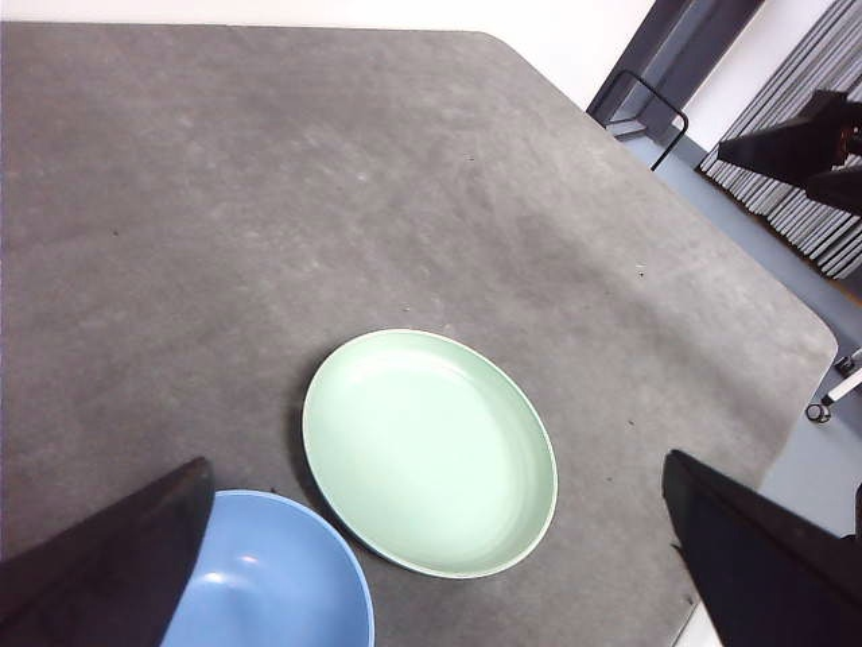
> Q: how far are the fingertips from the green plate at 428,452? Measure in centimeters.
34.6 cm
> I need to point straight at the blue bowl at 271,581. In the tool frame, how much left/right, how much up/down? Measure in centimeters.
9.9 cm to the left, 19.2 cm down
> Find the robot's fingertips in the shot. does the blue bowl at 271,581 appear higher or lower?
lower
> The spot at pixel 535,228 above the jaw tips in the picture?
yes
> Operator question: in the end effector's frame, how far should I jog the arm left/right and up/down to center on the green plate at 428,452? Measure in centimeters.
1.0 cm to the left, 18.1 cm down
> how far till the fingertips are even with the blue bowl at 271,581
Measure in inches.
6.9 in
